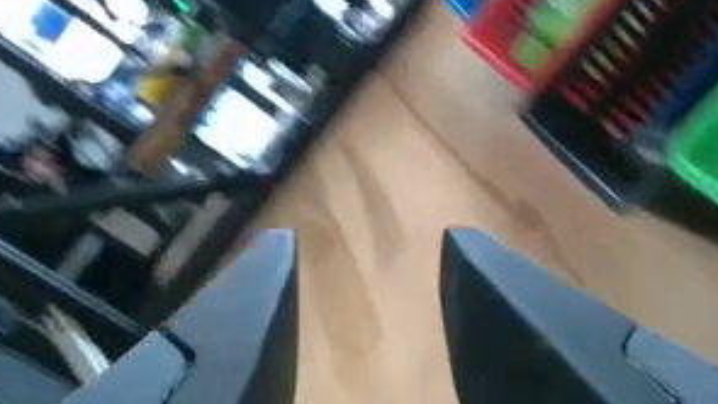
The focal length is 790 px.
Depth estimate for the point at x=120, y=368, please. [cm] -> 6.7 centimetres.
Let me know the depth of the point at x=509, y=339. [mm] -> 83 millimetres.
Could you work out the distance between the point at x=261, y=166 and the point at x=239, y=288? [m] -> 0.698 metres.
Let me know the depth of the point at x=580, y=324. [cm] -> 7.7 centimetres.
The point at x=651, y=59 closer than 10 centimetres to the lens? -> No.
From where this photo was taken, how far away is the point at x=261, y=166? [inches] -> 30.6 inches.
